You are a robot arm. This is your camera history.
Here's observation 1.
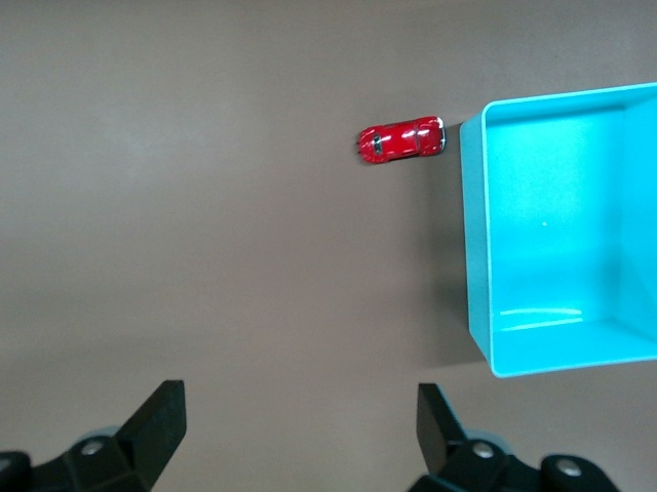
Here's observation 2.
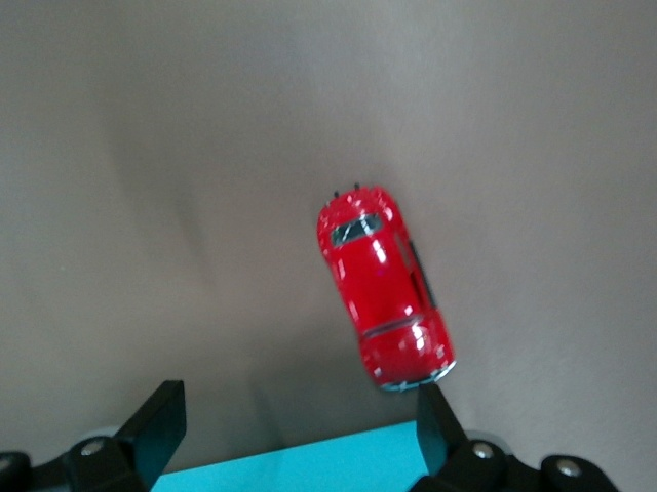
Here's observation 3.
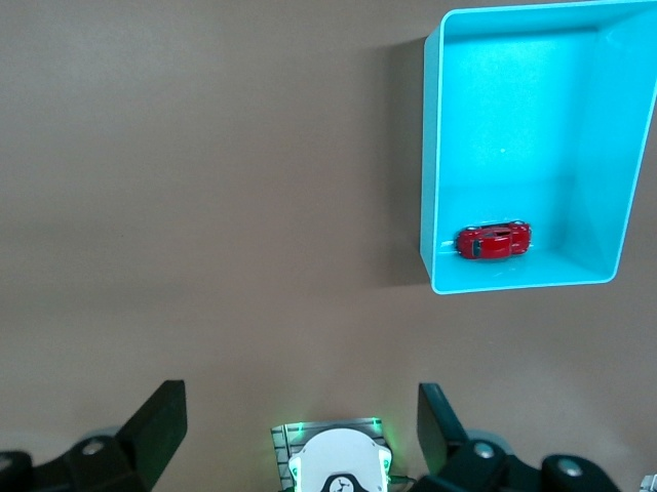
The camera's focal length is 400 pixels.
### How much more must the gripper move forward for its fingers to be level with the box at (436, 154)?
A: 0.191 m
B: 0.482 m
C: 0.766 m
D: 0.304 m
D

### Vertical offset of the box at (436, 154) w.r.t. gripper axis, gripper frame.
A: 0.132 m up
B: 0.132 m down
A

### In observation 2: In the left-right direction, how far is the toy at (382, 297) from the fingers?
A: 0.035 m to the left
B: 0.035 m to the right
B

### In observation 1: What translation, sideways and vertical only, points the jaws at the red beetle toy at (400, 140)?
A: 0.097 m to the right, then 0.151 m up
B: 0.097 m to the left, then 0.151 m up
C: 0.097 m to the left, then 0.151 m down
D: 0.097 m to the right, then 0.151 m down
A

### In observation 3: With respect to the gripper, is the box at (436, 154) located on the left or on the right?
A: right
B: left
A

